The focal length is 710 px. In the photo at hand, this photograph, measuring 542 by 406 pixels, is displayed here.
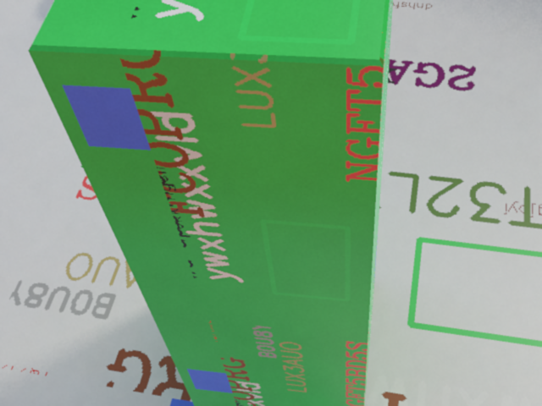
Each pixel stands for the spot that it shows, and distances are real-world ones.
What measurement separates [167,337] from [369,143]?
0.403 ft

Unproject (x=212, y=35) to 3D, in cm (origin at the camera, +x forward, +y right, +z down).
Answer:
(13.4, -1.1, -3.1)

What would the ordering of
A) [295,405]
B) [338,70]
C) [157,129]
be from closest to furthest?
1. [338,70]
2. [157,129]
3. [295,405]

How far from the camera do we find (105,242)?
13.89 inches

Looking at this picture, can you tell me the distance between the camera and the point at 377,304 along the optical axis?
0.320 meters

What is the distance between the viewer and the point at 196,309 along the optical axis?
218mm

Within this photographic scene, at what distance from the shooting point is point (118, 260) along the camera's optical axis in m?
0.346

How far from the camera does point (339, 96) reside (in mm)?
135

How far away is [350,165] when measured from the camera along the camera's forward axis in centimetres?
15.1

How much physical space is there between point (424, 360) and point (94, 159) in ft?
0.627

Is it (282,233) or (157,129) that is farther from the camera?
(282,233)

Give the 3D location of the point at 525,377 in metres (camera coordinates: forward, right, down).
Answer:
(0.294, 0.105, 0.072)

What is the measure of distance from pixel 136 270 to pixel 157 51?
3.38 inches

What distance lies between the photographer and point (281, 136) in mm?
146

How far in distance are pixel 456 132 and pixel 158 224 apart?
0.773 feet

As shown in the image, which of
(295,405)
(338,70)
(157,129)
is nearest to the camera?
(338,70)

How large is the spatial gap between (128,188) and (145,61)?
4.3 cm

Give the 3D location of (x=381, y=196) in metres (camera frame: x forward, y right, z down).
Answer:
(0.355, 0.055, -0.003)

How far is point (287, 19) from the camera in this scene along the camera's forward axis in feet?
0.444

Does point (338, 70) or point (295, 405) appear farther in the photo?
point (295, 405)

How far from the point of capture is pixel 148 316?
326 millimetres

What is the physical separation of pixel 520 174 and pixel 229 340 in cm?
19.4
